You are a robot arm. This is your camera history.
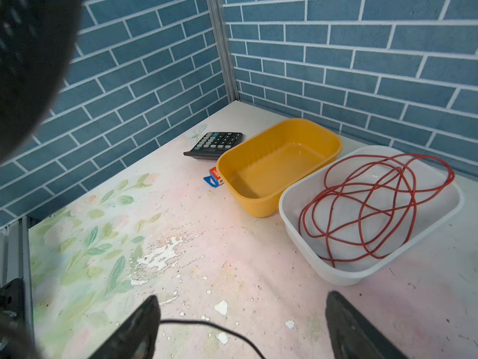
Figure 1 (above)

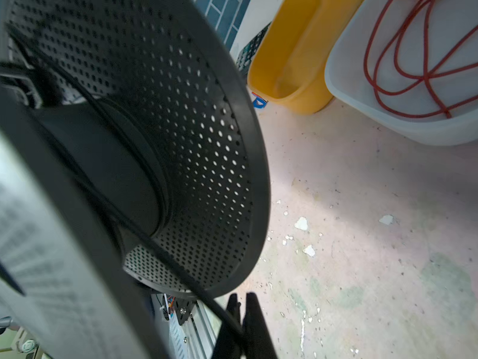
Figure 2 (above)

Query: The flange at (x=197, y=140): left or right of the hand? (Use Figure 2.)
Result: Left.
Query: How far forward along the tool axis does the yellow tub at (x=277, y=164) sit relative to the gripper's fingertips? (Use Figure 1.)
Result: 39.0 cm.
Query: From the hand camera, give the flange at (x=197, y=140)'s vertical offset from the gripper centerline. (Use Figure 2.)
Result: Up 6.5 cm.
